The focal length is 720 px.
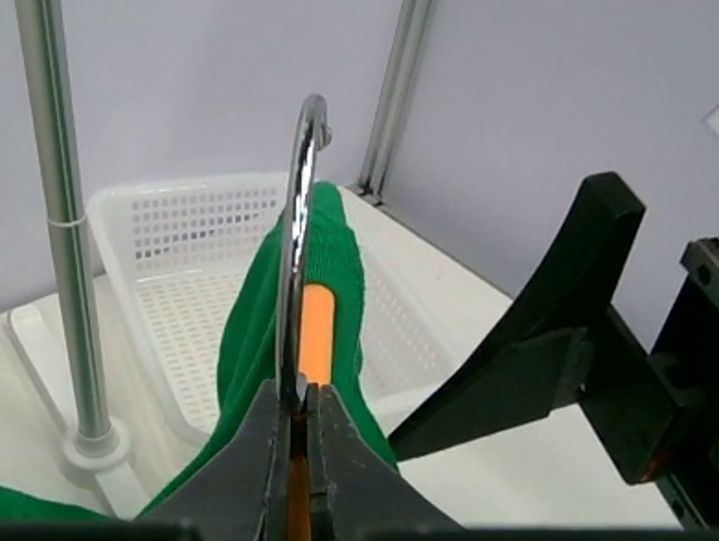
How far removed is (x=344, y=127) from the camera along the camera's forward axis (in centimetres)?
97.7

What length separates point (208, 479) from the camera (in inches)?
3.54

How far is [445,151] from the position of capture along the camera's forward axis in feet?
3.243

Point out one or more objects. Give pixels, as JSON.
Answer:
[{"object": "hanger", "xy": [313, 343]}]

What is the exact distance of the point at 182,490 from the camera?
0.284 feet

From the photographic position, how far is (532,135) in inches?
35.19

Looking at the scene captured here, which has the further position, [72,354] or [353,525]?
[72,354]

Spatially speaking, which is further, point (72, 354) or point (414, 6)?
point (414, 6)

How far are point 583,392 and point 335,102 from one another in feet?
2.368

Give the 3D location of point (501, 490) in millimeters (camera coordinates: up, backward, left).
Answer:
(-202, -655, -129)

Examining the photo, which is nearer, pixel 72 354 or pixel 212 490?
pixel 212 490

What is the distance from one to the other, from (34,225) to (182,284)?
0.170 metres

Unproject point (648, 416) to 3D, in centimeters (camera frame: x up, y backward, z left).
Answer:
(-4.7, -23.3, -9.2)

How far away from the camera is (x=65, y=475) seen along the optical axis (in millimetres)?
568

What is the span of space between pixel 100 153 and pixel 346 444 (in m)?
0.653

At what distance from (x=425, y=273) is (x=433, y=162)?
0.184 m

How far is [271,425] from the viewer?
11.3 cm

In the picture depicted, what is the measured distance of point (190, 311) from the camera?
2.462ft
